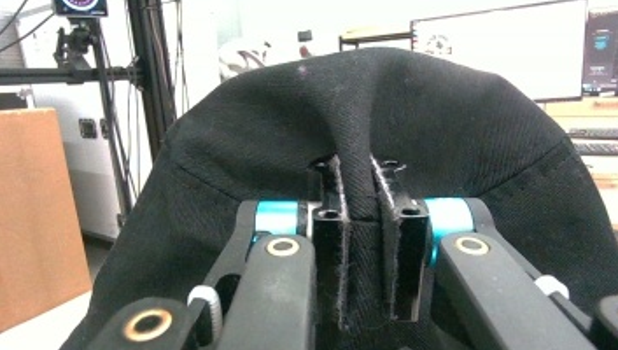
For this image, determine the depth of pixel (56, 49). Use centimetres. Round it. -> 105 cm.
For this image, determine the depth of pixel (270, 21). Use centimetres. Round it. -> 331 cm.
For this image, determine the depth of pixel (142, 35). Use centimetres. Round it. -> 115 cm.
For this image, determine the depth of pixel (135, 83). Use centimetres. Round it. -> 120 cm.
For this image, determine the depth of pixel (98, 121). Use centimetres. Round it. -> 186 cm.
